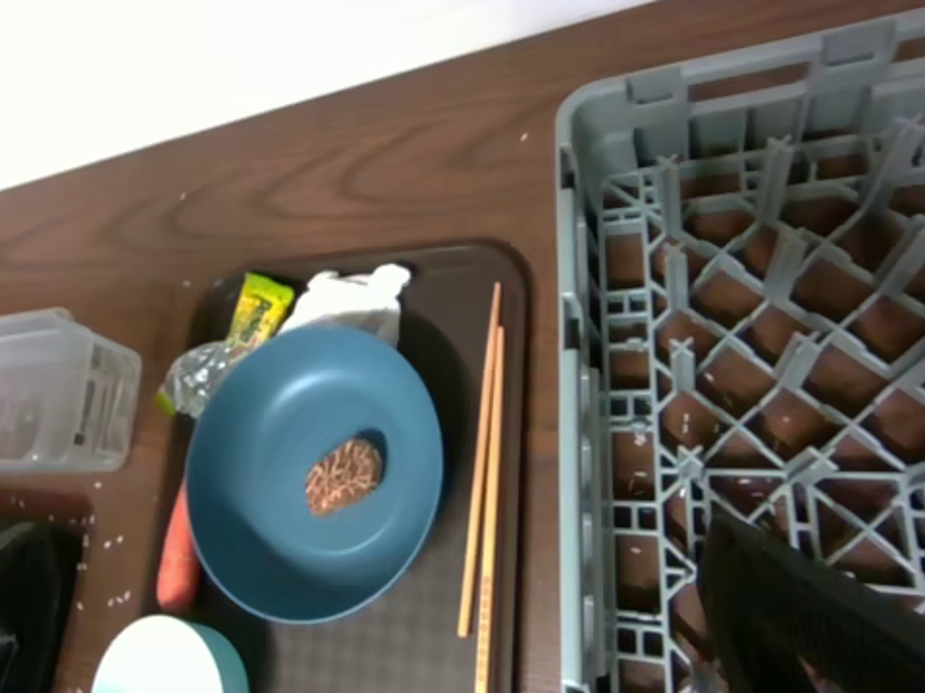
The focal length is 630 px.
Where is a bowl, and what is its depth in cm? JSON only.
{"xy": [324, 387], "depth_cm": 48.8}
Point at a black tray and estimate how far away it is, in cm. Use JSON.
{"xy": [390, 651], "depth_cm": 41.2}
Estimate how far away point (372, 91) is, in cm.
57.4
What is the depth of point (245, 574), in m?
0.439
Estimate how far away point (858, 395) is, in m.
0.341
